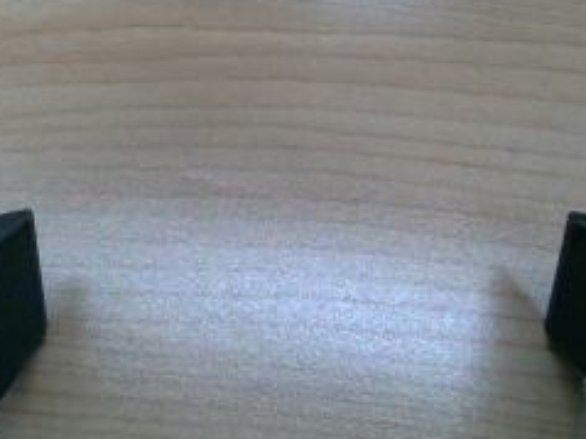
From the viewpoint of this photo, the point at (202, 273) is 4 inches away.
From the viewpoint of this photo, the point at (579, 226) is 3 inches away.
From the viewpoint of this photo, the point at (550, 42) is 5 inches away.
From the viewpoint of this photo, the point at (351, 175) is 4 inches away.
From the viewpoint of this photo, the point at (3, 256) is 3 inches away.
From the viewpoint of this photo, the point at (99, 374) is 4 inches away.
The point at (432, 180) has a depth from the camera of 4 inches.
